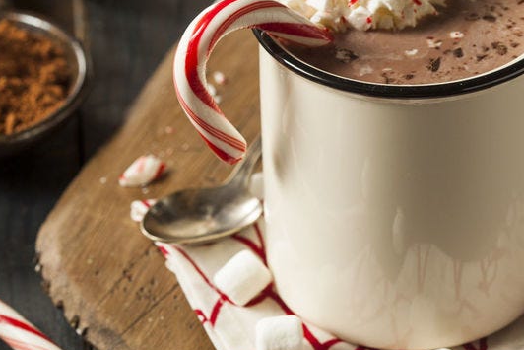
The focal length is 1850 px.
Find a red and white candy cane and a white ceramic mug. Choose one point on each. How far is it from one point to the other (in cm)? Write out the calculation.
Red and white candy cane: at (203, 48), depth ≈ 46.9 cm
White ceramic mug: at (434, 163), depth ≈ 48.0 cm
Gap across the image ≈ 6.6 cm
Depth gap = 48.0 − 46.9 = 1.1 cm
Distance = √(gap across the image² + depth gap²) = √(6.6² + 1.1²) = 6.7 cm
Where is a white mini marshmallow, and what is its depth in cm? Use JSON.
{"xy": [242, 277], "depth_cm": 53.4}
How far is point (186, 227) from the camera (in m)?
0.559
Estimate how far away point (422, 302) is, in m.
0.509
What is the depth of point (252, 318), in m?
0.531
